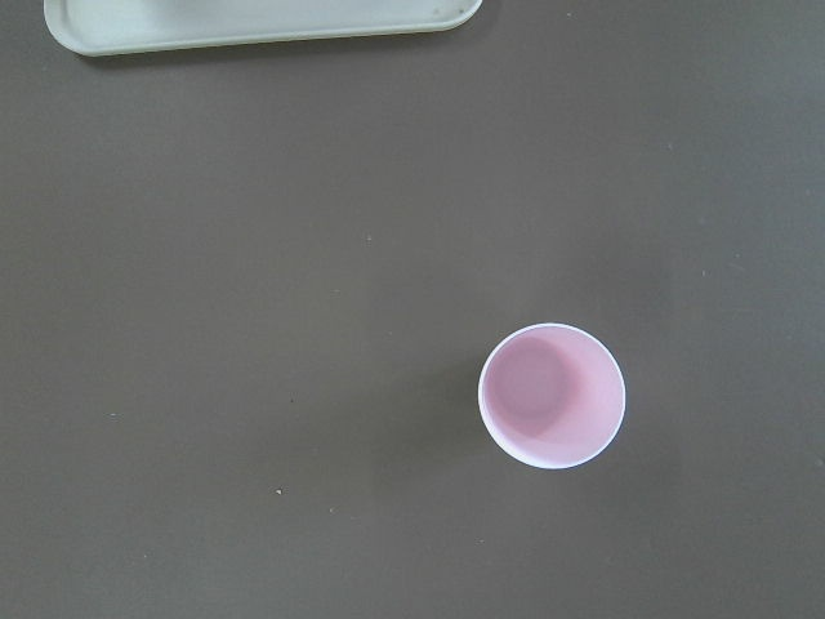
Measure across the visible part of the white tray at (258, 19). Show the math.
Real size ~ 27.6 cm
Edge pixels: (48, 28), (451, 28)
Apparent size = 451 - 48 = 403 px
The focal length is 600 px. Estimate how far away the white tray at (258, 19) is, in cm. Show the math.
Distance = focal length * real size / apparent size = 600 * 27.6 / 403 = 41.1 cm
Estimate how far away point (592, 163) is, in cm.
40.0
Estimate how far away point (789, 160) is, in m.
0.39
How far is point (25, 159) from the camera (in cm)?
41.6
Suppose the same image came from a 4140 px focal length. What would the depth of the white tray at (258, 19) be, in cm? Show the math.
Distance = focal length * real size / apparent size = 4140 * 27.6 / 403 = 283.5 cm
